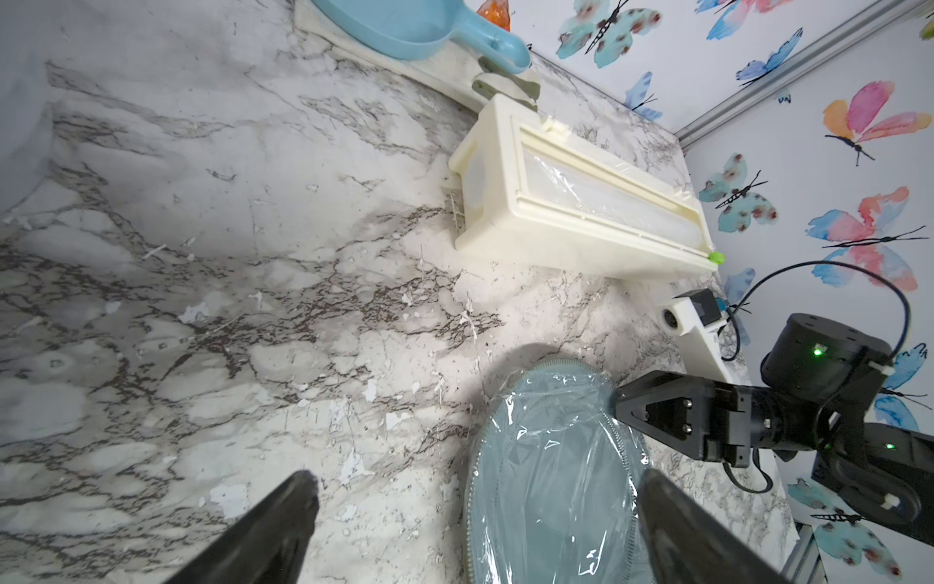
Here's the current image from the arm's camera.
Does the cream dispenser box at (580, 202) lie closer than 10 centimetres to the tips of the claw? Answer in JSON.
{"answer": false}
